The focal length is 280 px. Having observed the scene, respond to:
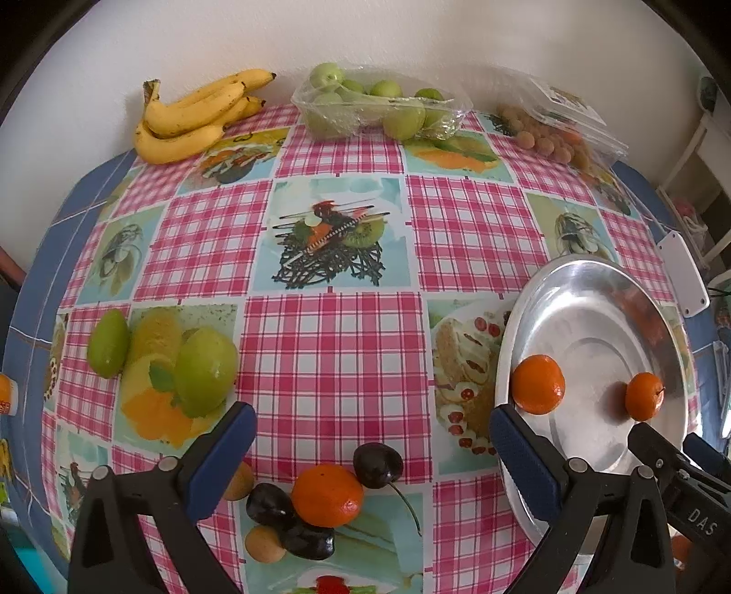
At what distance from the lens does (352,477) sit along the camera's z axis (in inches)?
5.07

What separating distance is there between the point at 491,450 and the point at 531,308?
0.313 ft

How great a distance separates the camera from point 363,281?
0.196m

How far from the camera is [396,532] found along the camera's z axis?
13.4cm

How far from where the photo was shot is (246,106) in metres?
0.273

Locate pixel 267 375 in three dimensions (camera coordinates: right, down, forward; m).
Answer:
(-0.067, 0.034, 0.170)

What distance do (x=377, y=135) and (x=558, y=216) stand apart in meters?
0.213

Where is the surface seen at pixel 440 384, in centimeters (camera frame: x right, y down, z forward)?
(4.4, 3.9, 17.1)

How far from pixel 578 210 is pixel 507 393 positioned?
0.255 meters

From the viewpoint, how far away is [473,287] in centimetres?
19.6

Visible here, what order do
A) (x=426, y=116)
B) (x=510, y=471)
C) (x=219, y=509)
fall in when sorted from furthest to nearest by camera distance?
(x=426, y=116) > (x=219, y=509) > (x=510, y=471)

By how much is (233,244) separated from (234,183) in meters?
0.085

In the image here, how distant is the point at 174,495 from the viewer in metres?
0.050

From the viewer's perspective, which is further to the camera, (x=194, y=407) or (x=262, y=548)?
(x=194, y=407)

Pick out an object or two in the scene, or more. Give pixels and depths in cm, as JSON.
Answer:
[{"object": "loose tangerine", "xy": [326, 495], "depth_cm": 11.6}, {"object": "checked tablecloth", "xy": [333, 347], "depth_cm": 17.7}]

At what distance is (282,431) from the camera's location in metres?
0.157

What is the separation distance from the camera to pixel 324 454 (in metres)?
0.152

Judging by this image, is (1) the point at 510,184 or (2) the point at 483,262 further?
(1) the point at 510,184
